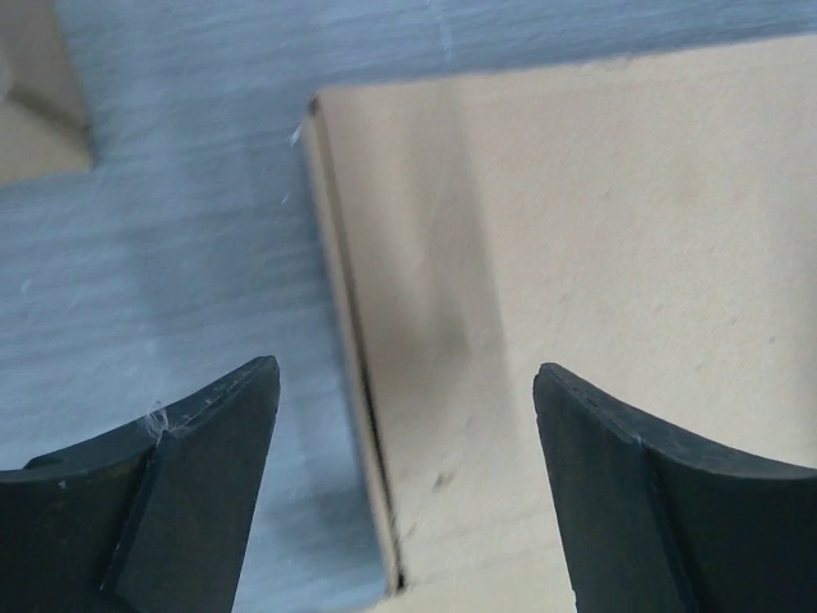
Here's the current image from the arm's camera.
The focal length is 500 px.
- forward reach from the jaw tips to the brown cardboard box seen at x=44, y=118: 74 millimeters
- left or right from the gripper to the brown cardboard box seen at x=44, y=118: Left
